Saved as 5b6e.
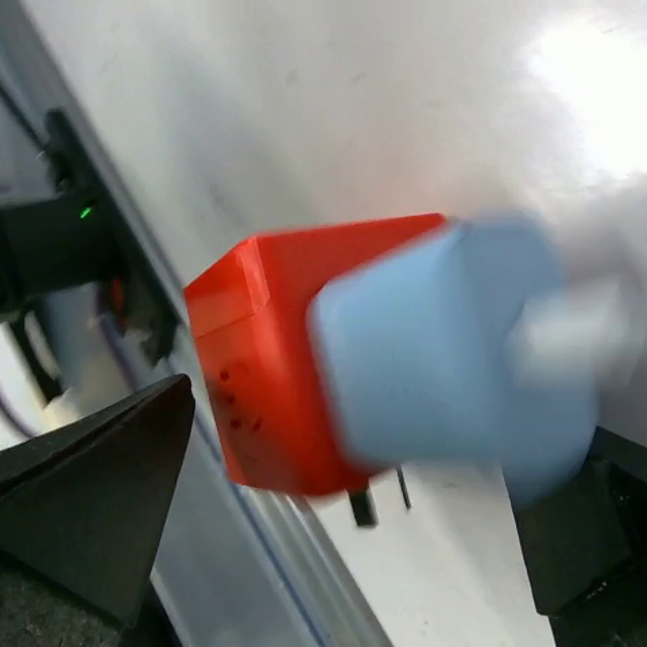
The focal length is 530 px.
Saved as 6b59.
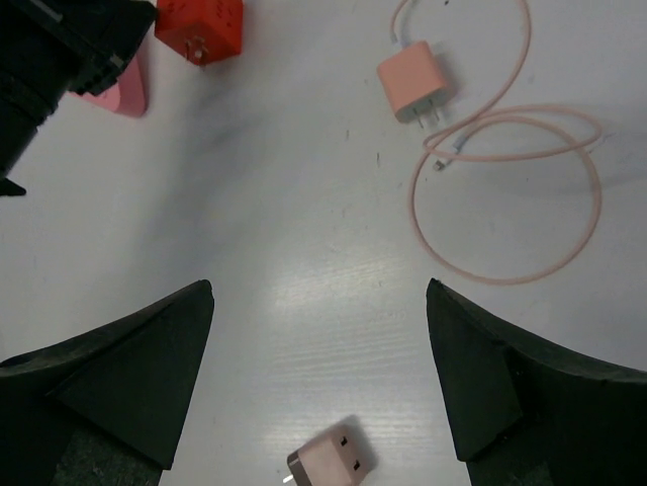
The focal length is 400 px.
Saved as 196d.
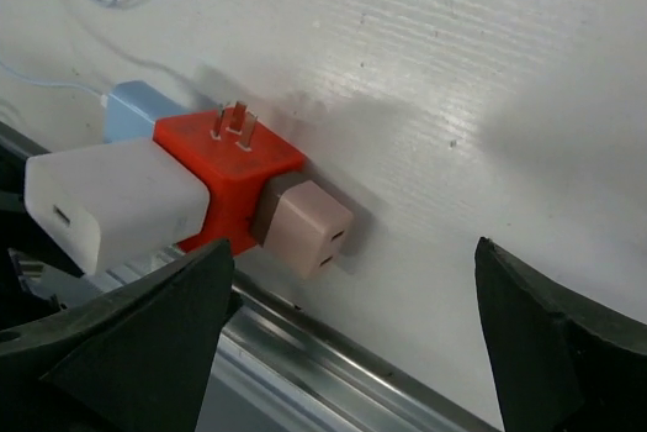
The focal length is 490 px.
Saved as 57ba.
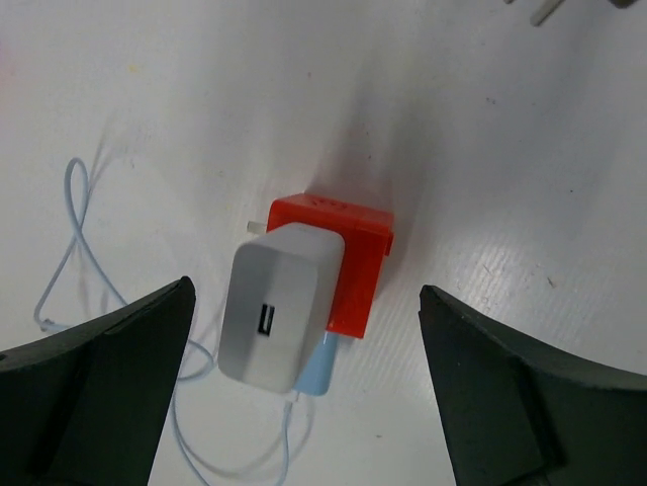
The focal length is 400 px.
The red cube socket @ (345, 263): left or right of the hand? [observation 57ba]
It's right for the red cube socket @ (345, 263).
